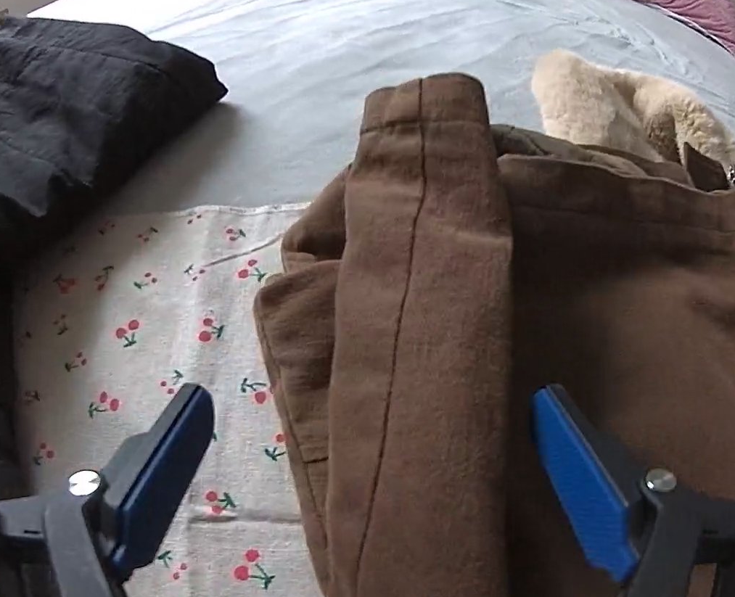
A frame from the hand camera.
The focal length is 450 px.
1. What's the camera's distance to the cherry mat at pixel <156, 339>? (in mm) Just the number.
204
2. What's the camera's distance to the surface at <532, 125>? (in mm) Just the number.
337
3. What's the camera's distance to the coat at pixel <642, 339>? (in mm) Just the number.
161
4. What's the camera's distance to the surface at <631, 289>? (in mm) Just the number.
175
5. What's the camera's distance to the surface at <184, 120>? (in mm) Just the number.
301
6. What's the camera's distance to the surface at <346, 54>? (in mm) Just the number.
399
